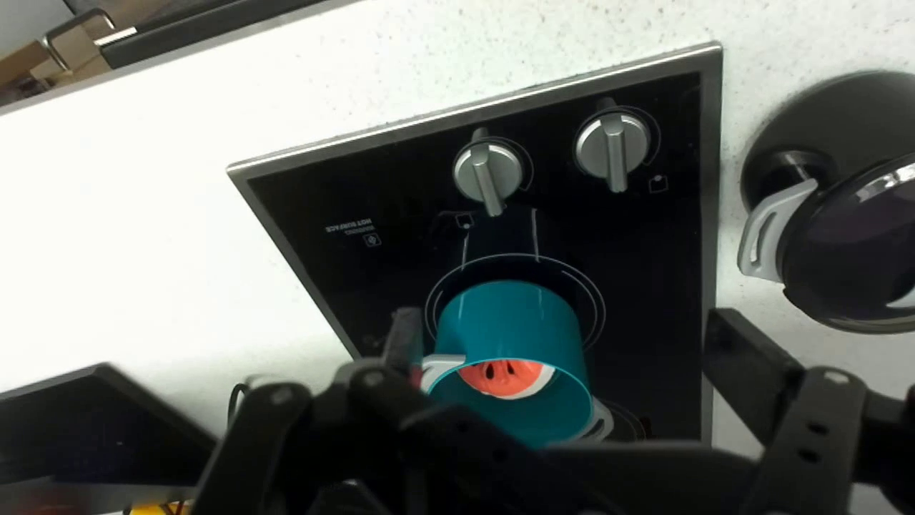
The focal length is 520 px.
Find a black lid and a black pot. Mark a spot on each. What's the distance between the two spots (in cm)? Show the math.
Black lid: at (846, 267), depth ~ 25.7 cm
Black pot: at (827, 187), depth ~ 24.2 cm
Gap in the image plane ~ 4.2 cm
Depth gap = 25.7 - 24.2 = 1.5 cm
Distance = sqrt(gap in the image plane**2 + depth gap**2) = sqrt(4.2**2 + 1.5**2) = 4.5 cm
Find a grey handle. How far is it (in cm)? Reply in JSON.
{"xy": [770, 217], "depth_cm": 26.0}
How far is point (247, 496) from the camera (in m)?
0.082
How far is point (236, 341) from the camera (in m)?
0.479
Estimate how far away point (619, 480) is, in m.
0.087
